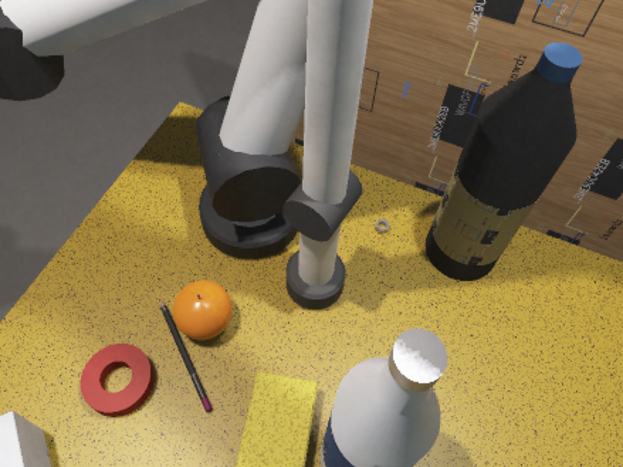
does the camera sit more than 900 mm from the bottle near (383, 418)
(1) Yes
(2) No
(2)

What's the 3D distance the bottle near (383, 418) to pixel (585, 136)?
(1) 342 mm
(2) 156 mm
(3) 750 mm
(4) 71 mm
(3)

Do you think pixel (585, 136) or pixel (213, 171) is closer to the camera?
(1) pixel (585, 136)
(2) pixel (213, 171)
(2)

